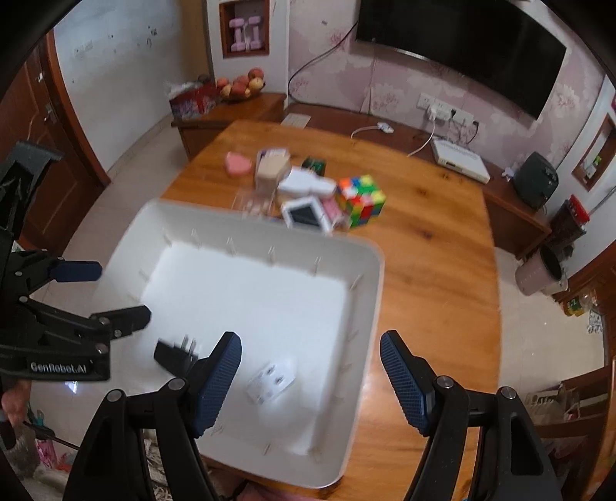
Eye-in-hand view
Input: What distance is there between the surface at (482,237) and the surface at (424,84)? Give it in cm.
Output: 105.2
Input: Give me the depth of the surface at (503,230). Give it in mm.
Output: 1053
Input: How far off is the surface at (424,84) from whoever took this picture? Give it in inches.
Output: 33.3
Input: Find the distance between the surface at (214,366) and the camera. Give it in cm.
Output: 8.0
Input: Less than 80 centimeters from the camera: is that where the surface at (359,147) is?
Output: yes
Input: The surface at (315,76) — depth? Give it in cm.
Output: 98.4
